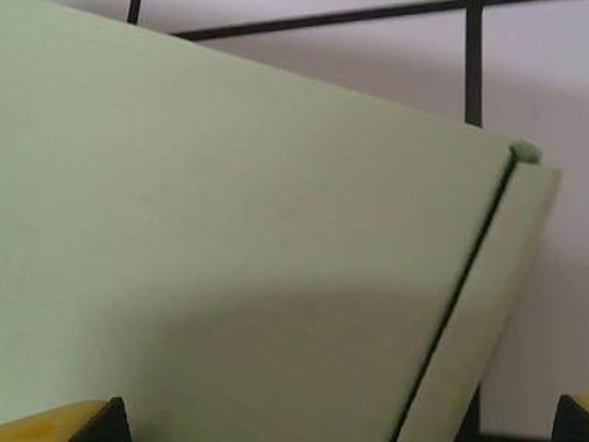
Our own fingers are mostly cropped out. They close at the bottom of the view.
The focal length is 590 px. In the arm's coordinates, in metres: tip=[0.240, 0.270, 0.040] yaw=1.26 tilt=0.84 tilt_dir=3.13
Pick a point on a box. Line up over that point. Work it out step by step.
Box: at (178, 236)
Spot straight below the gripper: (340, 430)
Gap right in the image: about -0.029 m
Gap up in the image: about 0.034 m
Image right, in the arm's axes = (cos(yaw), sin(yaw)) = (cos(1.26), sin(1.26)) = (0.306, 0.952)
Image up, in the arm's axes = (-sin(yaw), cos(yaw)) = (-0.952, 0.306)
Move = gap right * image right + gap up * image up = -0.029 * (0.306, 0.952) + 0.034 * (-0.952, 0.306) = (-0.041, -0.017) m
Goal = tip + move = (0.240, 0.270) + (-0.041, -0.017) = (0.199, 0.253) m
Length of the move = sqrt((-0.041)^2 + (-0.017)^2) = 0.044 m
Lined up already (within 0.02 m)? 0.044 >= 0.02, so no
